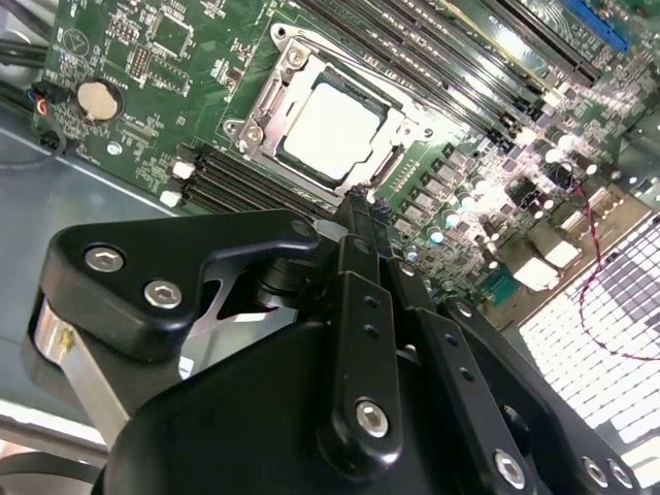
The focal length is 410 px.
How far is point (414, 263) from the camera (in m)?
0.275
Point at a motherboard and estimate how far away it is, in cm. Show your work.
Pixel: (466, 112)
Edges: (75, 153), (618, 153)
Size in the image = 618 - 75 = 543 px
Actual size ≈ 31.3 cm
Distance = focal length * actual size / size in the image = 410 * 31.3 / 543 = 23.6 cm
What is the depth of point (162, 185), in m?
0.245
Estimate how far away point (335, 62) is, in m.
0.205
